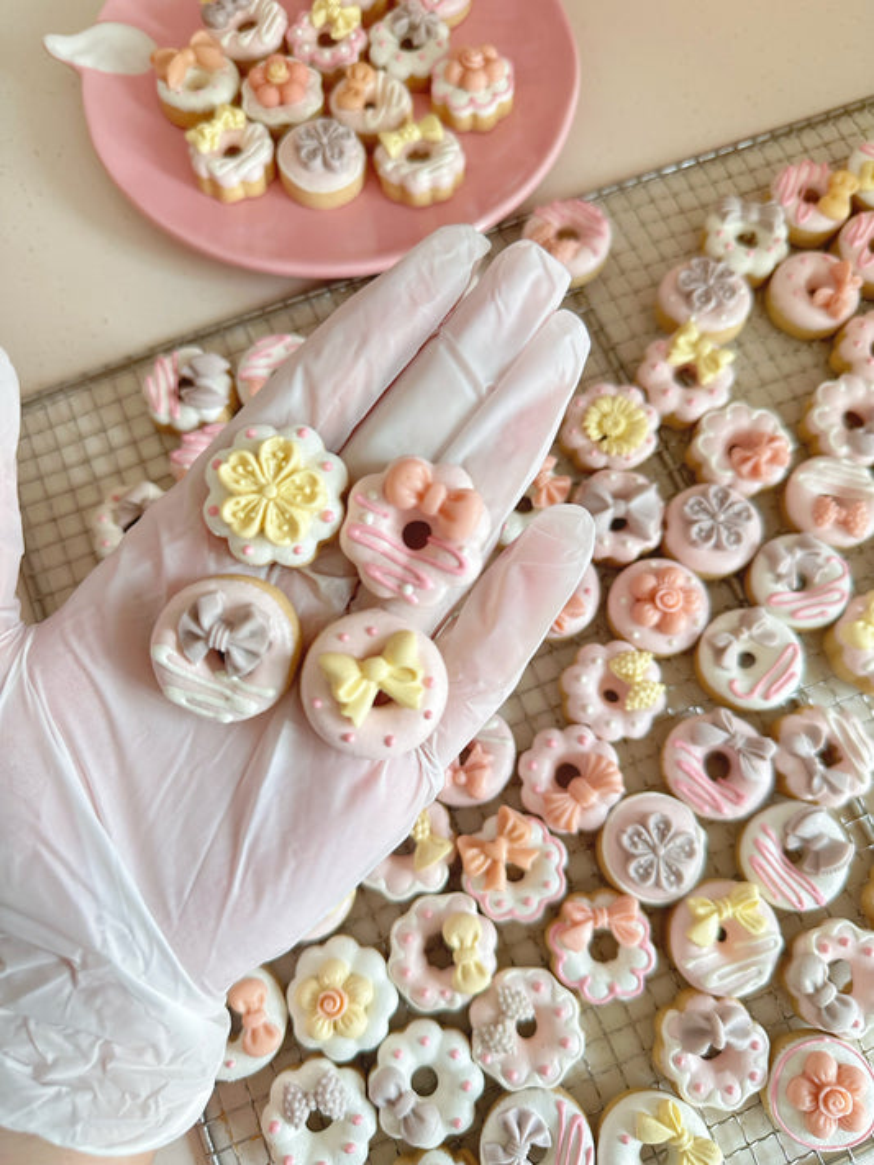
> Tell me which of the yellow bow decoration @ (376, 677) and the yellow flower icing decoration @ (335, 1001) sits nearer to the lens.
yellow bow decoration
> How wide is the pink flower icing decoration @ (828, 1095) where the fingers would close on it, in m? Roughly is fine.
0.02
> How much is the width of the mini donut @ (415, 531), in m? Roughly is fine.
0.03
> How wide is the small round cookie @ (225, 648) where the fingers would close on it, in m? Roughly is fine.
0.03
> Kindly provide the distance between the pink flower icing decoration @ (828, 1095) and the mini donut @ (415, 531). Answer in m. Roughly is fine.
0.15
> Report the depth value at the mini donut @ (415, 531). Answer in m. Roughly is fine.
0.30
